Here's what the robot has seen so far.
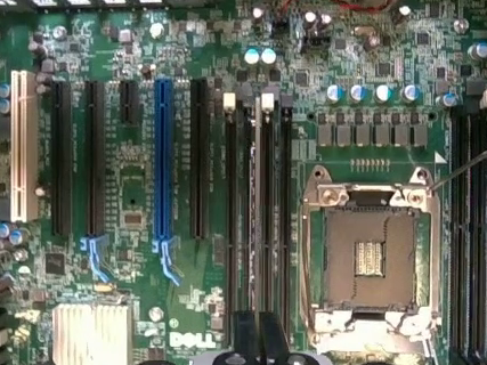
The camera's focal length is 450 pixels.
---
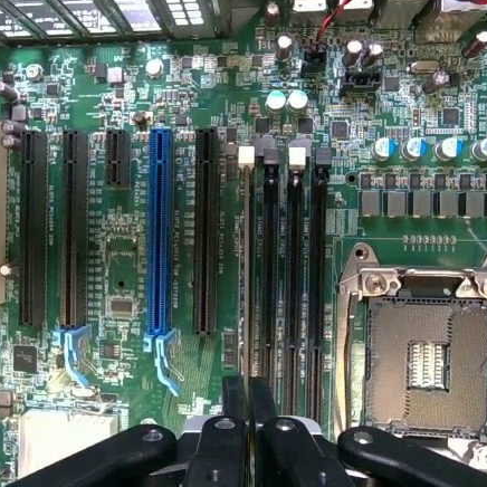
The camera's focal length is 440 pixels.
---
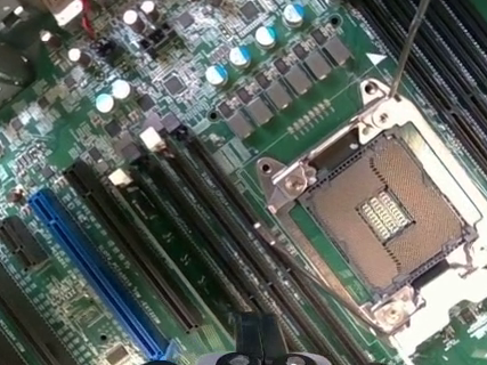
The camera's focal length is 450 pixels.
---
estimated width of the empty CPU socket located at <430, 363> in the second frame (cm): 4.8
